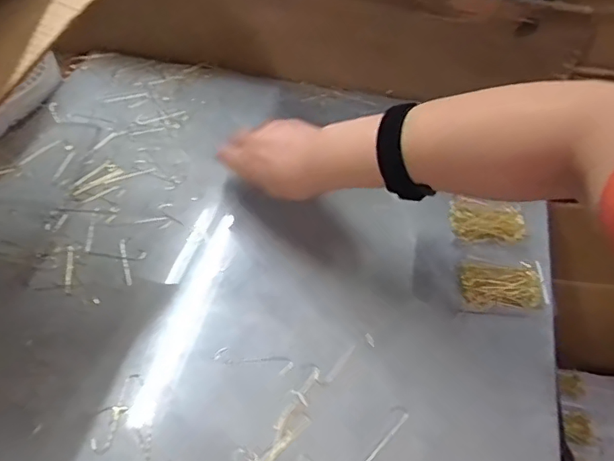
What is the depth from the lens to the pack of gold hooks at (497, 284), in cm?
48.5
